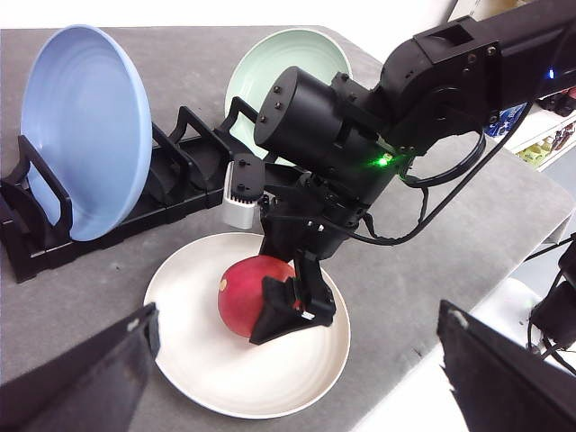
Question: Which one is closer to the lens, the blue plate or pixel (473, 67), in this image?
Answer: pixel (473, 67)

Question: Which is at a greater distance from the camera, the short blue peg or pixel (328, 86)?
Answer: not in this picture

